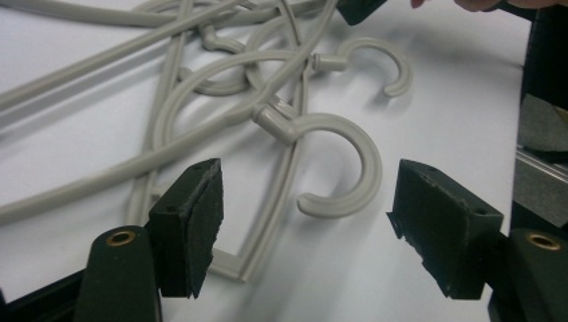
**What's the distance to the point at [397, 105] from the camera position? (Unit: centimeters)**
24.5

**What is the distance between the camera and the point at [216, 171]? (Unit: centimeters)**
9.8

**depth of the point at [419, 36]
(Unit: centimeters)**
31.8

